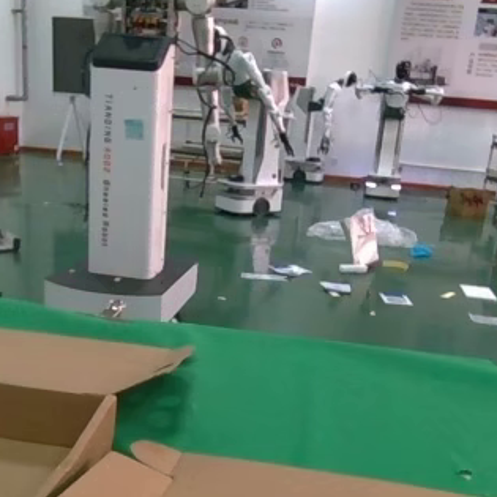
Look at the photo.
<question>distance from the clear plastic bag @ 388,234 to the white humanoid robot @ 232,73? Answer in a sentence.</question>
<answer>The estimated distance from the white humanoid robot @ 232,73 to the clear plastic bag @ 388,234 is 180.9 centimetres.</answer>
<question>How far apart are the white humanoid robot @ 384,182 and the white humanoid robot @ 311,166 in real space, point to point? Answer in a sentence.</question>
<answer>The real-world distance between the white humanoid robot @ 384,182 and the white humanoid robot @ 311,166 is approximately 79.9 centimetres.</answer>
